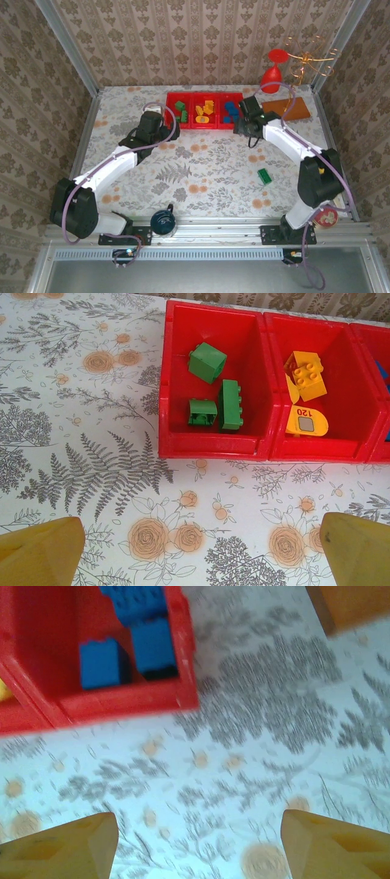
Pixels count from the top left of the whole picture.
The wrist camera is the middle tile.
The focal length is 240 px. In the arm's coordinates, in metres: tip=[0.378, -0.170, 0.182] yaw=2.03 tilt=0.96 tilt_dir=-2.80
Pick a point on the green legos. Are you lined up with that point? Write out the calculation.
Green legos: at (232, 404)
Where the gripper would land if it went straight down: (173, 552)
Error right in the picture: about 0.060 m
Error up in the picture: about 0.157 m
Picture right, in the arm's axes = (cos(yaw), sin(yaw)) = (cos(2.03), sin(2.03)) = (-0.443, 0.896)
Picture up, in the arm's axes = (-sin(yaw), cos(yaw)) = (-0.896, -0.443)
Move = error right * picture right + error up * picture up = 0.060 * (-0.443, 0.896) + 0.157 * (-0.896, -0.443) = (-0.167, -0.016) m
New position = tip + move = (0.378, -0.170) + (-0.167, -0.016) = (0.211, -0.186) m
Length of the move = sqrt((-0.167)^2 + (-0.016)^2) = 0.168 m
Lined up (within 0.02 m)? 0.168 >= 0.02, so no
